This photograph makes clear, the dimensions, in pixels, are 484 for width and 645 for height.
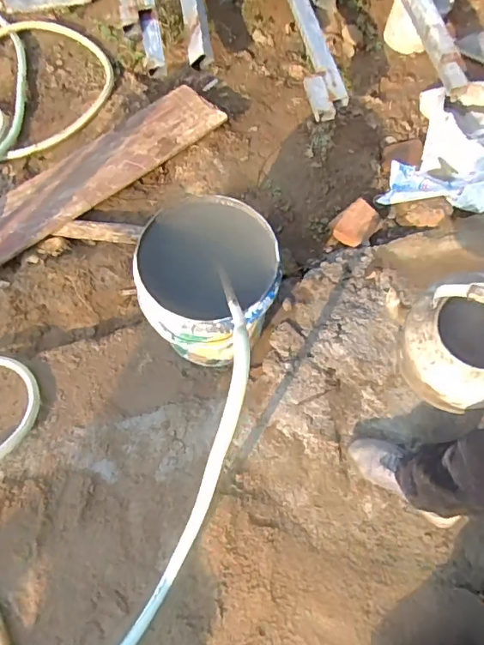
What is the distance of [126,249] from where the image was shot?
1535 mm

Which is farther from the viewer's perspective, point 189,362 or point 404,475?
point 189,362

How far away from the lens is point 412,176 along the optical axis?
5.335ft

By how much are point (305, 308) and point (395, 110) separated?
0.86 metres

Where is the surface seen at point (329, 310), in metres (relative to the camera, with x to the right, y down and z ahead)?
(0.244, -0.035, 1.445)

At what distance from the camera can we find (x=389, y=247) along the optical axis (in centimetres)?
147.7

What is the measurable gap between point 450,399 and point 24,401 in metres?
1.01

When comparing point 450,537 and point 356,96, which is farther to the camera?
point 356,96

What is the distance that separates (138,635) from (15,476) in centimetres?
45.6

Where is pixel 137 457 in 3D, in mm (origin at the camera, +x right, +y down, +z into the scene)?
(-255, 330, 1261)

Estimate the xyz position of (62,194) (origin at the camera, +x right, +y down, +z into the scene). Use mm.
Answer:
(-542, -387, 1558)

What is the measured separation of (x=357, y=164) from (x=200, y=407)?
950 millimetres

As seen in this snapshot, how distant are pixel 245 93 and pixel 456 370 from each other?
1.41 metres

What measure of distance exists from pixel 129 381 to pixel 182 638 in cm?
60.1

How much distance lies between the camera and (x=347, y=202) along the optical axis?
164.6cm

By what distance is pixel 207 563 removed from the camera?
1.14 meters

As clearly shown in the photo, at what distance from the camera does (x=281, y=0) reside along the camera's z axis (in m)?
1.93

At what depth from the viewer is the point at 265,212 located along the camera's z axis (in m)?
1.59

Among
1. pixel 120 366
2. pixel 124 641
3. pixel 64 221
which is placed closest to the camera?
pixel 124 641

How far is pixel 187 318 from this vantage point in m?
1.03

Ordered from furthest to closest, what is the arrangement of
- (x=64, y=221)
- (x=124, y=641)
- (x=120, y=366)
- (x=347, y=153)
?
(x=347, y=153) → (x=64, y=221) → (x=120, y=366) → (x=124, y=641)

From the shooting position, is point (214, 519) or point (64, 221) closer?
point (214, 519)

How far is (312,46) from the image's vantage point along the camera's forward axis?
1594mm
